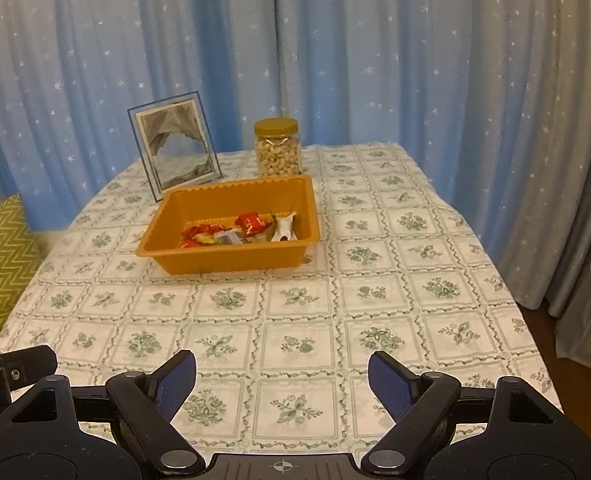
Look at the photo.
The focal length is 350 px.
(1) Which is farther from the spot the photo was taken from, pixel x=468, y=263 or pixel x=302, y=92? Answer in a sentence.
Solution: Pixel x=302, y=92 is farther.
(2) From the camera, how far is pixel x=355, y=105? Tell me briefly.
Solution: 97.7 centimetres.
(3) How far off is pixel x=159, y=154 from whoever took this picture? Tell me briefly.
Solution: 73.0 centimetres, roughly.
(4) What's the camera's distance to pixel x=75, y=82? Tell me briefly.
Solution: Somewhere near 90.2 centimetres.
